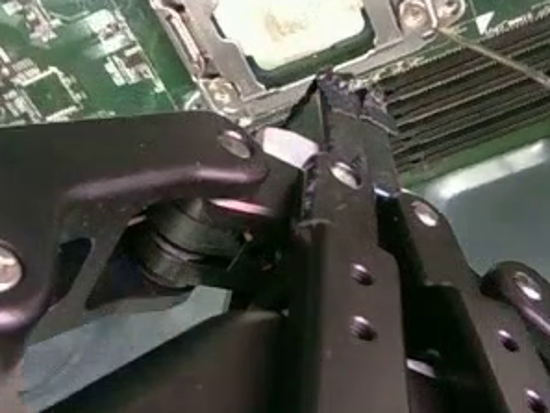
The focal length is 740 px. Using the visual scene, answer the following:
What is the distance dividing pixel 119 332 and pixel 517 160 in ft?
0.544

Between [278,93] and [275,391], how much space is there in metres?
0.186

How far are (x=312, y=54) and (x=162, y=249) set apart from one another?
0.486 ft

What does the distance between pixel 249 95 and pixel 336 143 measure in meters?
0.120

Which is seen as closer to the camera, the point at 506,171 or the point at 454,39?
the point at 454,39

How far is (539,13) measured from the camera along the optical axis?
0.239 metres

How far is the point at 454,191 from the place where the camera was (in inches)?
10.78

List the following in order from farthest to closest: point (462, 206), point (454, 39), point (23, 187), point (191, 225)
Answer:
1. point (462, 206)
2. point (454, 39)
3. point (191, 225)
4. point (23, 187)

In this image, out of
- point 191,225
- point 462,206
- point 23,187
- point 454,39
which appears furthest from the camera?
point 462,206

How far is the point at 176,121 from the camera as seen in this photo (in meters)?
0.108

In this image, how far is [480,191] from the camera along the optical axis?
269mm

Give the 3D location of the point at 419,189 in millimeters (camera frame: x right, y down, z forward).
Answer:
(55, -6, 277)

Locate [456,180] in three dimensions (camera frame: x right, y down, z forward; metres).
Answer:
(0.068, -0.010, 0.275)

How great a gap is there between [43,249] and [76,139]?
0.073 feet

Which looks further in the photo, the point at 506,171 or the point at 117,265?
the point at 506,171

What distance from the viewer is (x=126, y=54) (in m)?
0.249

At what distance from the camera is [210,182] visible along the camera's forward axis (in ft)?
0.339

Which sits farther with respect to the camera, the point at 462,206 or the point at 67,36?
the point at 462,206

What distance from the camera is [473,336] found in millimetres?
91

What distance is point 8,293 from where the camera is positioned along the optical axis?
0.069 m

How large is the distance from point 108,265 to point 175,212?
0.48 inches

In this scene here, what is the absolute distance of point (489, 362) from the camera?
8.7cm

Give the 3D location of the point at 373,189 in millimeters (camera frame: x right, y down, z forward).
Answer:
(17, -3, 126)
